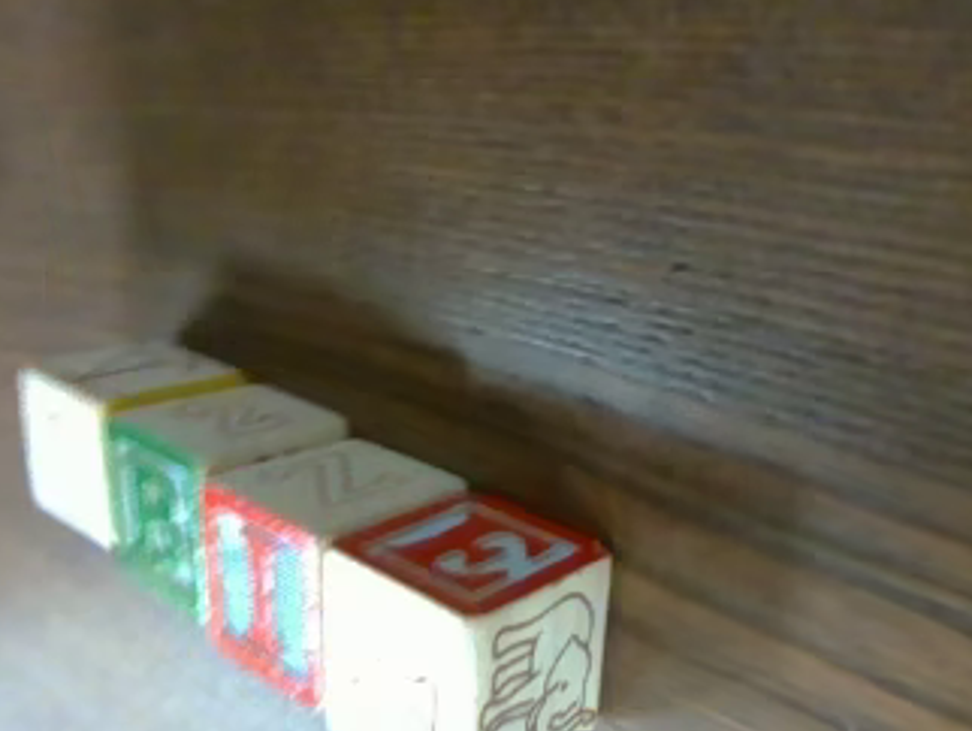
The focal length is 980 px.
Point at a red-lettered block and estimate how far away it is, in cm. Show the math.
Pixel: (472, 581)
Edge pixels: (330, 655), (602, 655)
Size in the image = 602 - 330 = 272 px
Real size ≈ 3.9 cm
Depth = focal length * real size / size in the image = 980 * 3.9 / 272 = 14.1 cm
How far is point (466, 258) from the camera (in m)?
0.151
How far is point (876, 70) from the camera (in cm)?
10.7
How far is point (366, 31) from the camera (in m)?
0.154
